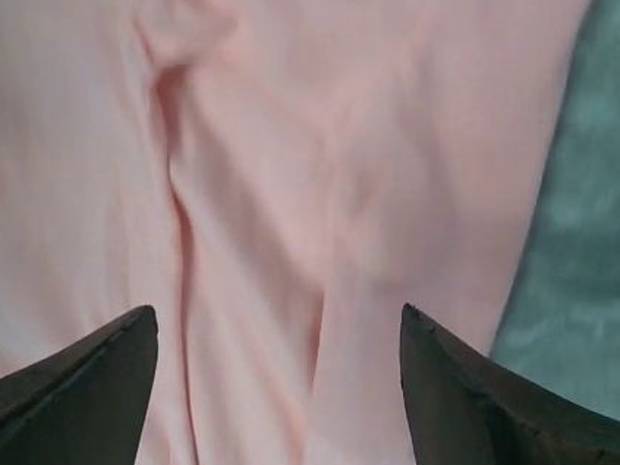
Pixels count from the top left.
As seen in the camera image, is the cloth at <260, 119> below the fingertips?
no
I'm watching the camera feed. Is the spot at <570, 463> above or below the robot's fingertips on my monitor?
below
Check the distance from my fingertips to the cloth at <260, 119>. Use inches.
3.5 in
